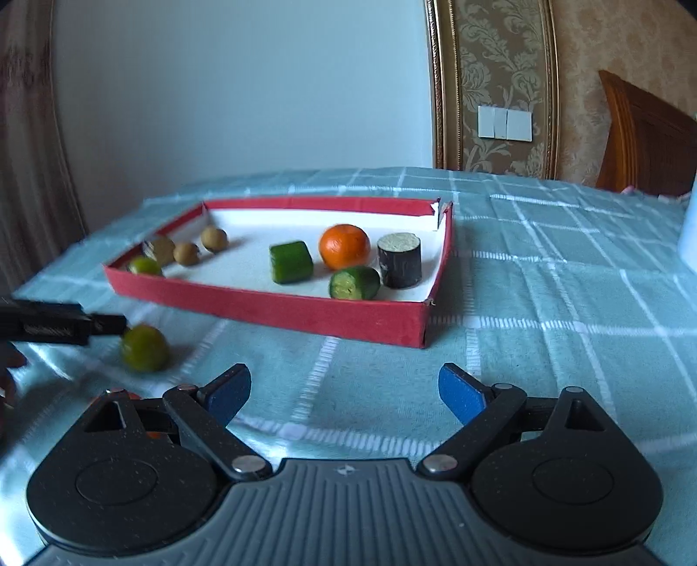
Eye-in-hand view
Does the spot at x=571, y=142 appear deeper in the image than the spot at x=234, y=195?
yes

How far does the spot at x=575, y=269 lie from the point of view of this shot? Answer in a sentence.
The distance between the camera and the spot at x=575, y=269 comes out to 263mm.

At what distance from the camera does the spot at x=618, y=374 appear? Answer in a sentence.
The spot at x=618, y=374 is at a depth of 152mm.

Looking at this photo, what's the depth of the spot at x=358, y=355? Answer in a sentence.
The camera sees the spot at x=358, y=355 at a depth of 200mm.

